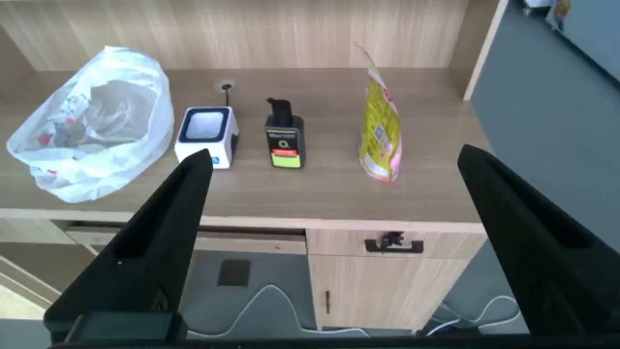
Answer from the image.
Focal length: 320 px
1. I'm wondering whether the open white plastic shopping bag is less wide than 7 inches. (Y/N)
N
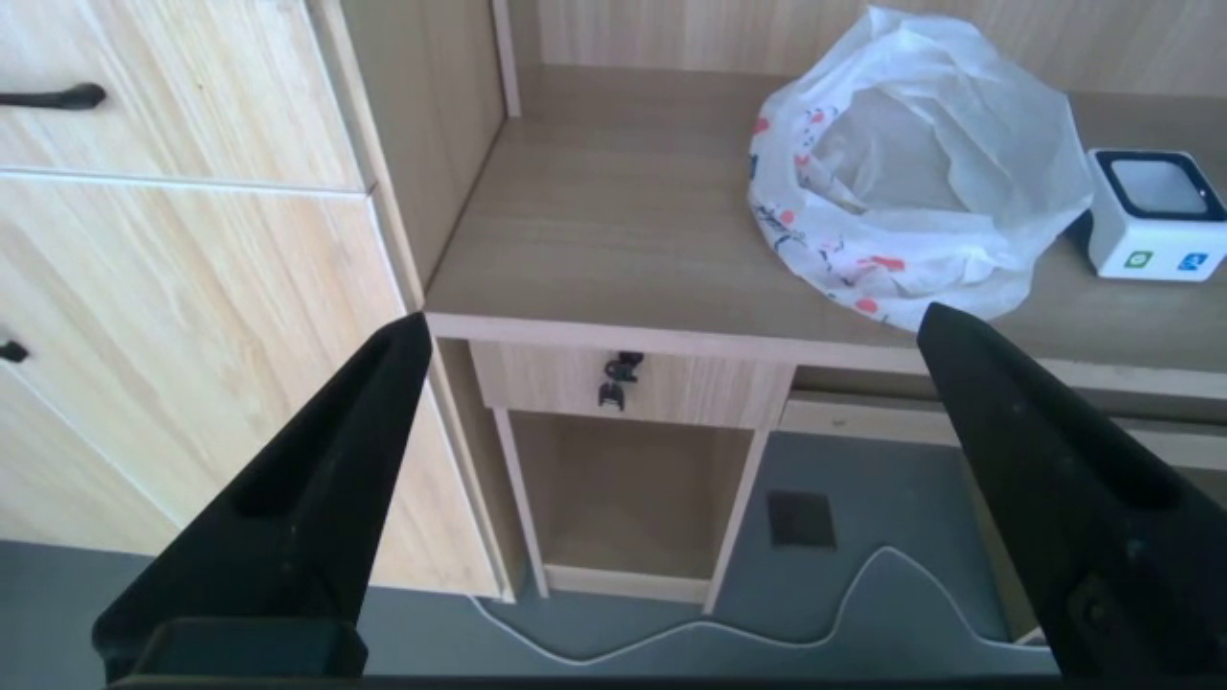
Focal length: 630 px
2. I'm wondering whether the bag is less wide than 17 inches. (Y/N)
Y
